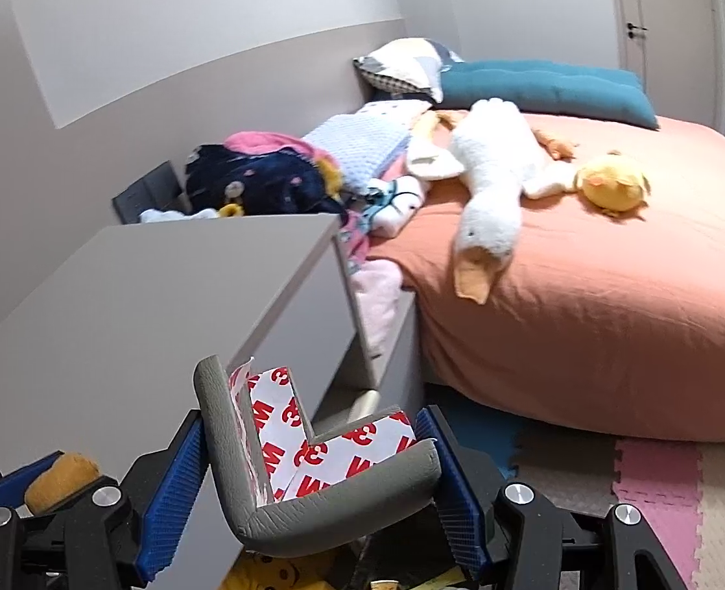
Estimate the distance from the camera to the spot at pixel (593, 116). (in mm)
1476mm from the camera.
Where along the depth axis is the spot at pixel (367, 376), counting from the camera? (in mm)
Depth: 620mm.
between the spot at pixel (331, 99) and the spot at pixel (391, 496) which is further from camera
The spot at pixel (331, 99) is deeper.
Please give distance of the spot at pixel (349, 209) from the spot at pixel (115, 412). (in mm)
Around 717mm, point to point.
